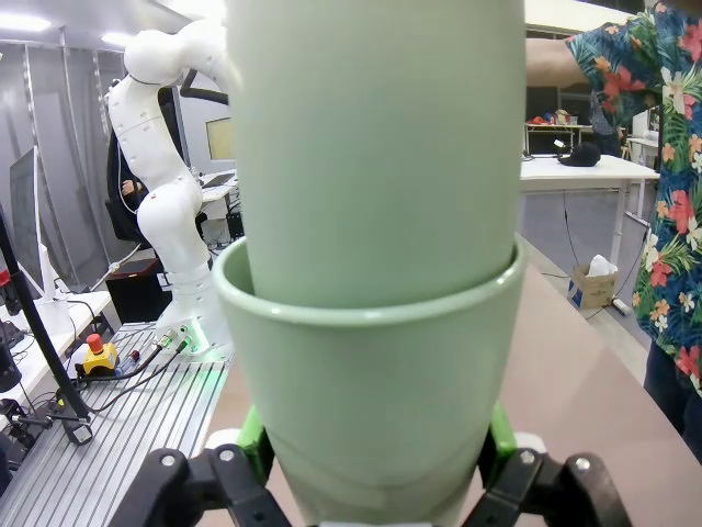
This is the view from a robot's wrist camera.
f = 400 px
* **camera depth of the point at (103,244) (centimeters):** 364
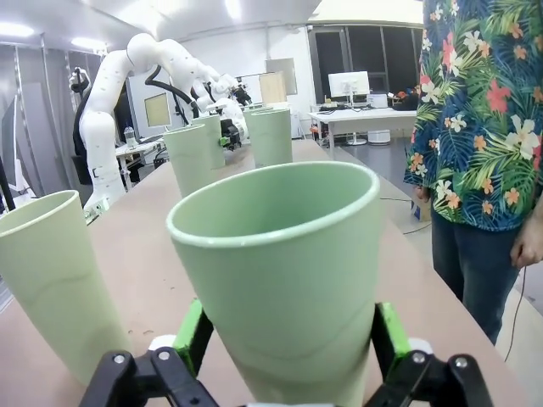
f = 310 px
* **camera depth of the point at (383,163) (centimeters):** 398
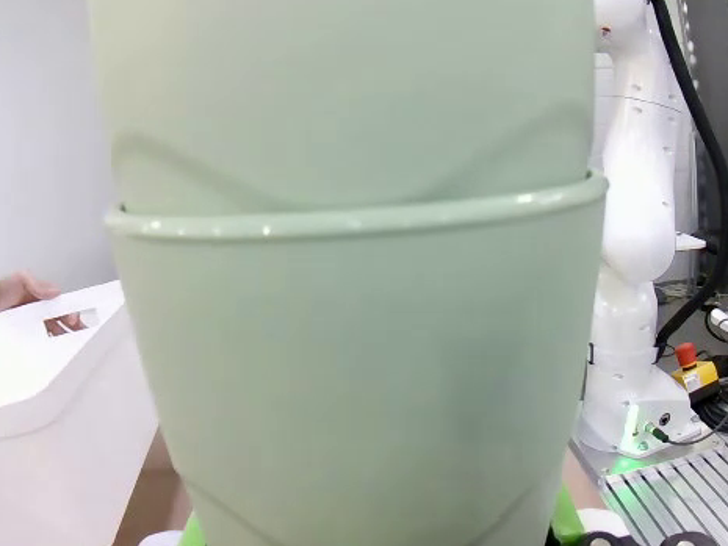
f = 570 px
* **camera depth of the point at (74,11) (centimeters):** 245
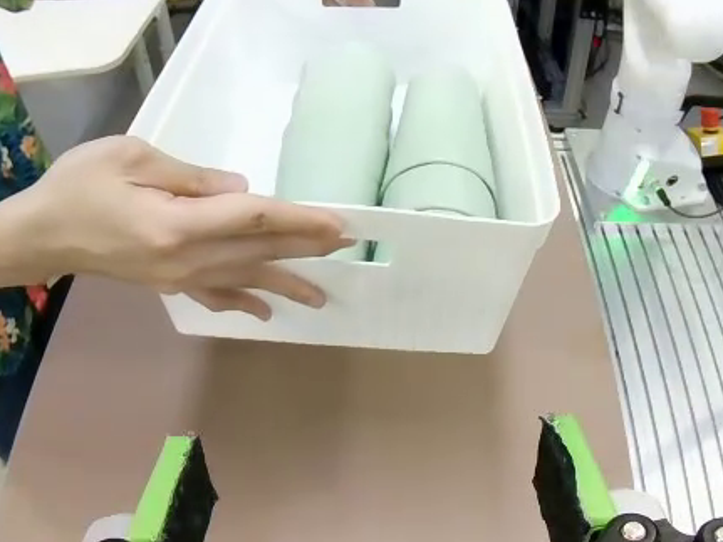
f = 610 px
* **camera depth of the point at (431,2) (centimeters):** 55
